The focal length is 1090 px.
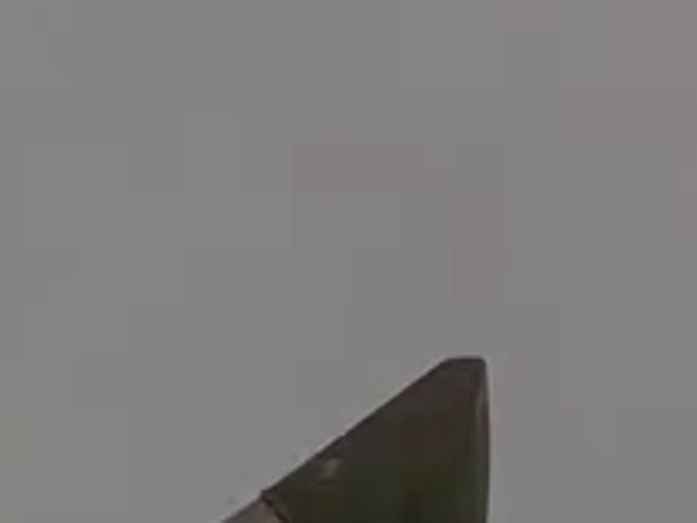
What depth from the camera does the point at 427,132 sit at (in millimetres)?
230

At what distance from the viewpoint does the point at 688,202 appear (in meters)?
0.226

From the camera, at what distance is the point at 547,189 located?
0.227m

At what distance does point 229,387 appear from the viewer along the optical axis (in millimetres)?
217

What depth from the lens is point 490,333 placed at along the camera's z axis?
219 mm

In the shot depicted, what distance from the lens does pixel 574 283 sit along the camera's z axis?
22.2 cm

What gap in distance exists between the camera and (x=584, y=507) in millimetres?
211

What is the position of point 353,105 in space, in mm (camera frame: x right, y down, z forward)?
(2, -33, 231)

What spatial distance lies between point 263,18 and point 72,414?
0.088m

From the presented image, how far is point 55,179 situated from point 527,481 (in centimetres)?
11.0

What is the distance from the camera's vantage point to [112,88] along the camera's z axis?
9.14 inches

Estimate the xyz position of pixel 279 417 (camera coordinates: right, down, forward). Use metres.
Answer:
(-0.012, 0.030, 0.215)

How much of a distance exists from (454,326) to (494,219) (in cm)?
2.4

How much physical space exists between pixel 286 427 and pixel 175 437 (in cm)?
2.0

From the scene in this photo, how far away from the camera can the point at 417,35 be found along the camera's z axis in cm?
23.5

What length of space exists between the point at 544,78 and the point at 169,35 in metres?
0.079

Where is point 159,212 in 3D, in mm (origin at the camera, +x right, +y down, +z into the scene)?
(-36, -10, 226)

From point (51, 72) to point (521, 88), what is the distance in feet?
0.314
